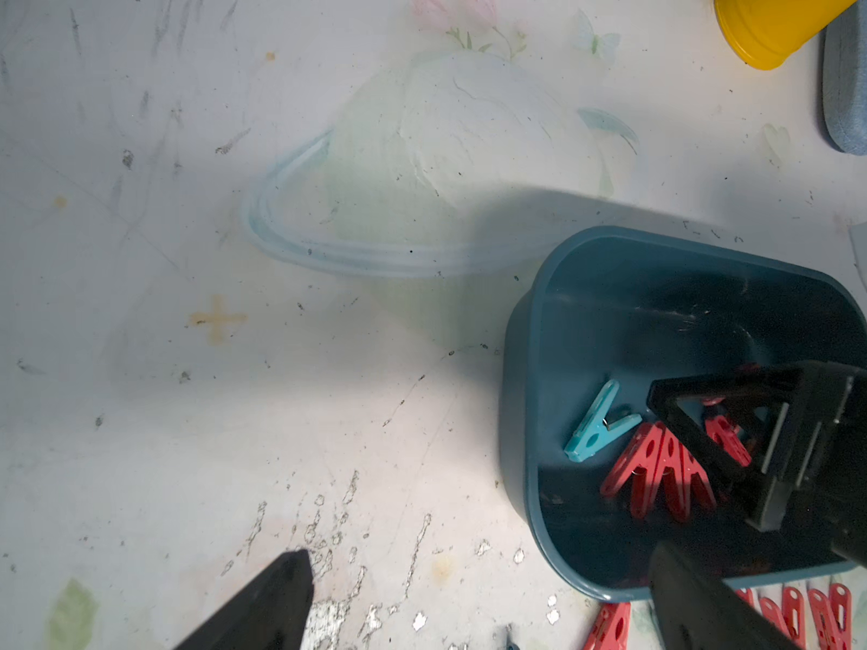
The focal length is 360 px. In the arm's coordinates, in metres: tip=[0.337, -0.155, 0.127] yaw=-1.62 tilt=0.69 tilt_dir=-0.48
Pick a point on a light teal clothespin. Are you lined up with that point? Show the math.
Light teal clothespin: at (595, 434)
Going straight down, the gripper lands at: (414, 470)
Offset right in the image ≈ 0.109 m
Offset up in the image ≈ 0.016 m
Image right, in the arm's axes = (cos(yaw), sin(yaw)) = (cos(-1.62), sin(-1.62)) = (-0.049, -0.999)
Image up, in the arm's axes = (-sin(yaw), cos(yaw)) = (0.999, -0.049)
Move = offset right · image right + offset up · image up = 0.109 · (-0.049, -0.999) + 0.016 · (0.999, -0.049) = (0.011, -0.110) m
Goal = tip + move = (0.337, -0.155) + (0.011, -0.110) = (0.348, -0.265) m
Length of the move = √(0.011² + (-0.110)²) = 0.111 m
Lined up (within 0.02 m)? 0.111 ≥ 0.02, so no
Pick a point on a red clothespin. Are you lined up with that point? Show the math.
Red clothespin: at (638, 461)
Going straight down, the gripper lands at: (414, 470)
Offset right in the image ≈ 0.137 m
Offset up in the image ≈ 0.000 m
Image right, in the arm's axes = (cos(yaw), sin(yaw)) = (cos(-1.62), sin(-1.62)) = (-0.049, -0.999)
Image up, in the arm's axes = (-sin(yaw), cos(yaw)) = (0.999, -0.049)
Move = offset right · image right + offset up · image up = 0.137 · (-0.049, -0.999) + 0.000 · (0.999, -0.049) = (-0.007, -0.137) m
Goal = tip + move = (0.337, -0.155) + (-0.007, -0.137) = (0.330, -0.292) m
Length of the move = √((-0.007)² + (-0.137)²) = 0.137 m
Lined up (within 0.02 m)? 0.137 ≥ 0.02, so no
